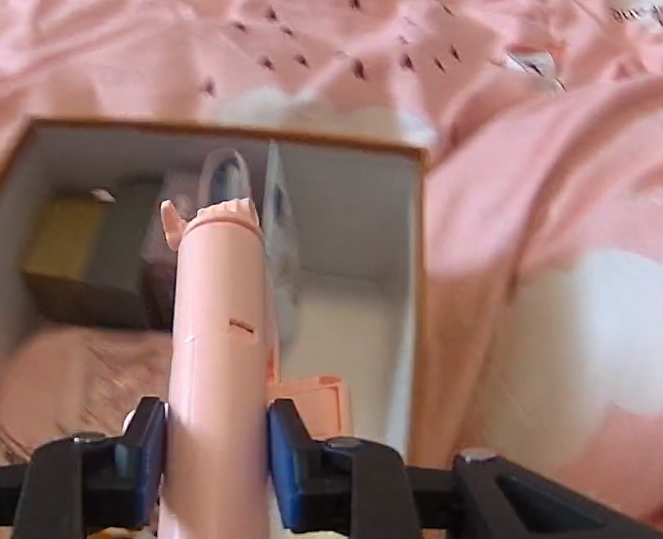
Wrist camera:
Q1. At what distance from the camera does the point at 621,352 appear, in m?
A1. 0.258

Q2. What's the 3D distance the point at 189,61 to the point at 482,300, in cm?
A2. 25.5

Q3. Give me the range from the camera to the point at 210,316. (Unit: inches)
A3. 5.6

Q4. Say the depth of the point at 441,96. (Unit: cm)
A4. 42.6

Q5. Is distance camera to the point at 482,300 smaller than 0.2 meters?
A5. no

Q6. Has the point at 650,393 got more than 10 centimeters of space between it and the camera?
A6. yes

